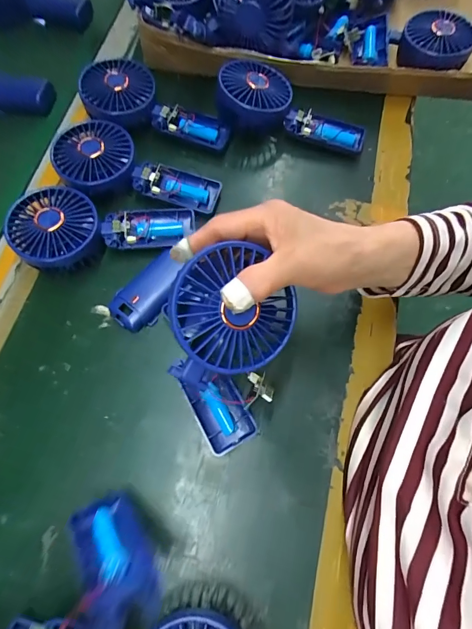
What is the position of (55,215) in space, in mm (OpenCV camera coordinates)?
(-179, -98, 353)

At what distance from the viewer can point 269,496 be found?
307 mm

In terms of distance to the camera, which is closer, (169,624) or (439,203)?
(169,624)

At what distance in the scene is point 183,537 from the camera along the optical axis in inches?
11.54

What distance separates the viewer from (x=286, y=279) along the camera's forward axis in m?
0.217

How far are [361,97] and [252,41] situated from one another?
0.531ft

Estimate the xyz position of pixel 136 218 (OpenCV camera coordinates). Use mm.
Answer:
(-109, -105, 392)

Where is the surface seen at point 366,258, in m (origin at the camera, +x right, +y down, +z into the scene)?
(0.086, -0.037, 0.233)

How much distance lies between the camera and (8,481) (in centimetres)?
31.2

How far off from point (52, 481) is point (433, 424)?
1.009 ft

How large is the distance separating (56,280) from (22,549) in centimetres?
24.6

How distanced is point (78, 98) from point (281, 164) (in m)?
0.254

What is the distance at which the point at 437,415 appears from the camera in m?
0.216

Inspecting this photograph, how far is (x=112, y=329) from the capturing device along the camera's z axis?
1.176ft

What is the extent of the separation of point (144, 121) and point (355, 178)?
10.33 inches

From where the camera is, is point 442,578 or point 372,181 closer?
point 442,578

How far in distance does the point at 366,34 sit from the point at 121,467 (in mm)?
592

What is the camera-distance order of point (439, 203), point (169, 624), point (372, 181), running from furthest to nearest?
point (439, 203) → point (372, 181) → point (169, 624)

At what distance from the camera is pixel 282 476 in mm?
313

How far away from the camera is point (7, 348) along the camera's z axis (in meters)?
0.351

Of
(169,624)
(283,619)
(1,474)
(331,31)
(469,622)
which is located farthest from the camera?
(331,31)

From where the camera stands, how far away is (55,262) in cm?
34.3
